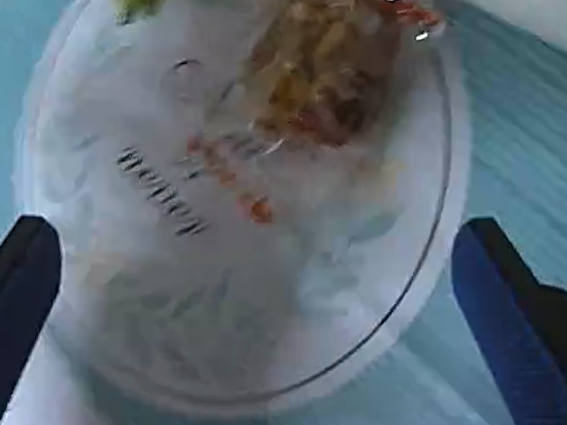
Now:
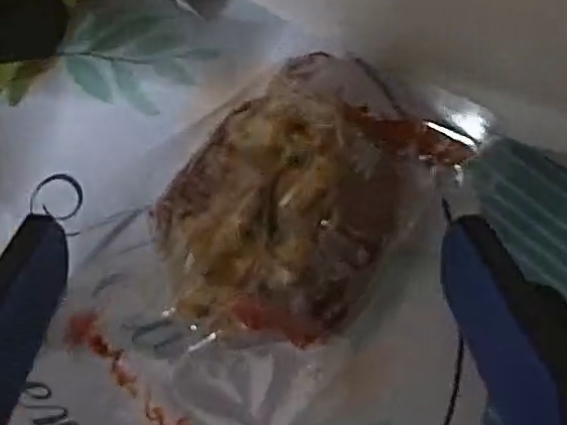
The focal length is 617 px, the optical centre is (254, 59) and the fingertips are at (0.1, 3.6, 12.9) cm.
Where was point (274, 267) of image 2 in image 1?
[311, 93]
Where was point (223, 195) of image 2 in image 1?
[279, 53]
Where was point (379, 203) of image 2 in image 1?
[380, 51]
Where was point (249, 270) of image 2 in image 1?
[296, 97]
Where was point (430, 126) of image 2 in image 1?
out of view
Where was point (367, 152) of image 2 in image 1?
[372, 19]
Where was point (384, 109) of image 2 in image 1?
out of view
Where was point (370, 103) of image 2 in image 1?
out of view
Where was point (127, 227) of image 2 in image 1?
[231, 88]
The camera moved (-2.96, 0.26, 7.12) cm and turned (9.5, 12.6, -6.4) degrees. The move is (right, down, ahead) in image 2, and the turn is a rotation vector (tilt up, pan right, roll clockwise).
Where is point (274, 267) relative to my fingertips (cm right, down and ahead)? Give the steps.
Match in image 1: (311, 93)
Lens distortion: small
Corrected for the turn = (311, 93) rotated by (-9.5, -12.6, 6.4) degrees = (164, 197)
Parallax in x = 164 - 274 = -110 px
Pixels from centre = 164 - 254 = -90 px
Depth = (focal length · move right - pixels from centre · move ahead) / parallax = (617 · (-2.96) - (-90) · 7.12) / (-110) = (-1826.32 - (-640.8)) / (-110) = -1185.52 / (-110) = 10.8 cm
Right of the camera ≈ 0.4 cm
Down from the camera ≈ 3.8 cm
Offset = (right, down, depth) - fingertips = (0.4, 3.8, 10.8) - (0.1, 3.6, 12.9) = (0.3, 0.2, -2.1) cm
Between the fingers? yes
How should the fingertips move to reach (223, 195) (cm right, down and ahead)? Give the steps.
Match in image 1: (279, 53)
Lens distortion: small
Corrected for the turn = (279, 53) rotated by (-9.5, -12.6, 6.4) degrees = (136, 152)
Parallax in x = 136 - 223 = -87 px
Pixels from centre = 136 - 254 = -118 px
Depth = (focal length · move right - pixels from centre · move ahead) / parallax = (617 · (-2.96) - (-118) · 7.12) / (-87) = (-1826.32 - (-840.16)) / (-87) = -986.16 / (-87) = 11.3 cm
Right of the camera = (x - centre x) · depth / focal length = (223 - 254) · 11.3 / 617 = -0.6 cm
Down from the camera = (y - centre y) · depth / focal length = (195 - 59) · 11.3 / 617 = 2.5 cm
Offset = (right, down, depth) - fingertips = (-0.6, 2.5, 11.3) - (0.1, 3.6, 12.9) = (-0.7, -1.1, -1.6) cm
Between the fingers? maybe
